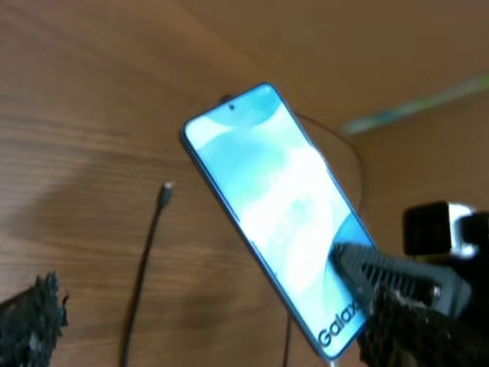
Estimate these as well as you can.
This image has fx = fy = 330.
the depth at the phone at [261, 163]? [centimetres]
That's 19.5 centimetres.
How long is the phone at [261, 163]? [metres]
It's 0.157 metres long.
